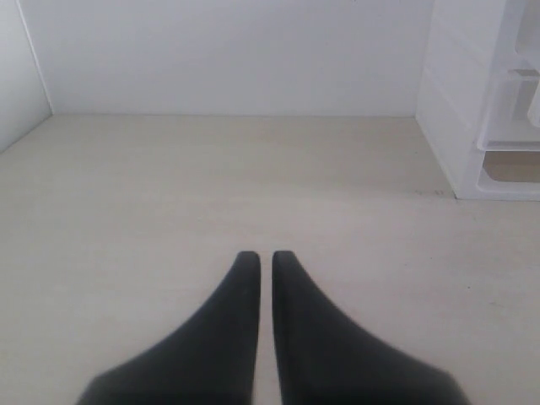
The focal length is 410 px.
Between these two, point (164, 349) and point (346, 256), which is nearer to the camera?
point (164, 349)

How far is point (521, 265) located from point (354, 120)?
319 mm

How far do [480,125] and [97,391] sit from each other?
41.7 centimetres

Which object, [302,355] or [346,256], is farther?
[346,256]

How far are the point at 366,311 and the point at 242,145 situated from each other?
302 millimetres

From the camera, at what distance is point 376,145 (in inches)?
21.19

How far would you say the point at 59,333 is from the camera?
30.2 centimetres

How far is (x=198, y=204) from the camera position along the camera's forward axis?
1.430ft

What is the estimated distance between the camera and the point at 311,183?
18.31 inches

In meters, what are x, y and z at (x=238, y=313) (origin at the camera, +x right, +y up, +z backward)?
(-0.006, -0.025, -0.080)

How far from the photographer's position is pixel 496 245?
0.368 meters

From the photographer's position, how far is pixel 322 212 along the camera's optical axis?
0.418 meters

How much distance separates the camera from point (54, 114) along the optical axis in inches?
25.98

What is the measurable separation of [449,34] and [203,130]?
0.334 meters

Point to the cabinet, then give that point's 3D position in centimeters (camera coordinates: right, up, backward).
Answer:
(472,101), at (20.0, 8.0, -41.0)

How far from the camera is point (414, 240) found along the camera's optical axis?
0.377 metres

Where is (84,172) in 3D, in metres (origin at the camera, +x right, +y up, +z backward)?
(-0.219, 0.013, -0.500)

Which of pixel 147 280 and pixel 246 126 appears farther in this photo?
pixel 246 126
